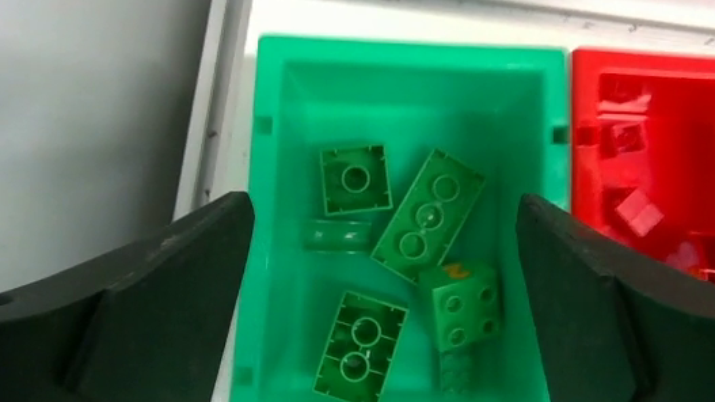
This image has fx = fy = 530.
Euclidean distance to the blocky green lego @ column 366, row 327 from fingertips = 0.114 m
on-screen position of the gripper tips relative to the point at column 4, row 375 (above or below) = above
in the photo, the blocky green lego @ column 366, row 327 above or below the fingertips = below
